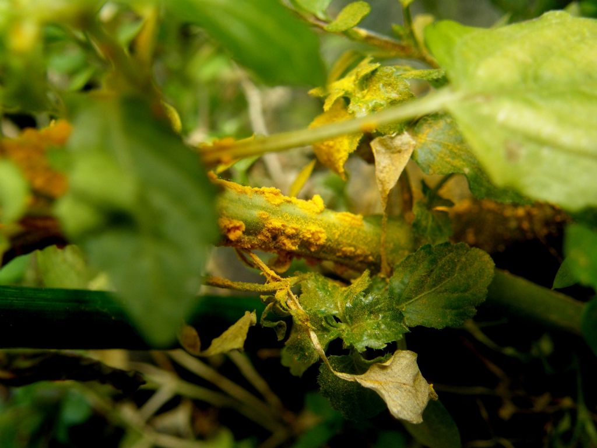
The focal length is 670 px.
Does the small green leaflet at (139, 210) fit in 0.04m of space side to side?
Yes.
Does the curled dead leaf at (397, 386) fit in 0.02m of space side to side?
Yes.
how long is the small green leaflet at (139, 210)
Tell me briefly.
0.029m or so.
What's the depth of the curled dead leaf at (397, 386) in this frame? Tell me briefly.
The camera is 0.106m from the curled dead leaf at (397, 386).
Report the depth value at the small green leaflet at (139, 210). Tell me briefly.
It's 0.077m away.
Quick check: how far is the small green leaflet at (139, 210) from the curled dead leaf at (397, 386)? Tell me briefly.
I'd say 0.053m.
